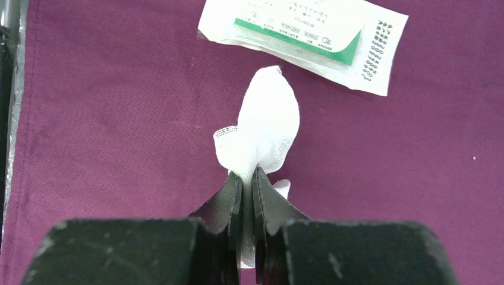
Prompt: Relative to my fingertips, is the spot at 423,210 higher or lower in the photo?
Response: lower

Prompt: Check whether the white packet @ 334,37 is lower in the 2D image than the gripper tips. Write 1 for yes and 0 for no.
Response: 0

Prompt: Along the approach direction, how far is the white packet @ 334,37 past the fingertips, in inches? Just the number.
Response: 2.9

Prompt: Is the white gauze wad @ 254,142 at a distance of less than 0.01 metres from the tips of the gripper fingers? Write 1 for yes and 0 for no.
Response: 0

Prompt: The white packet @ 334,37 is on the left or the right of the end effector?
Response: right

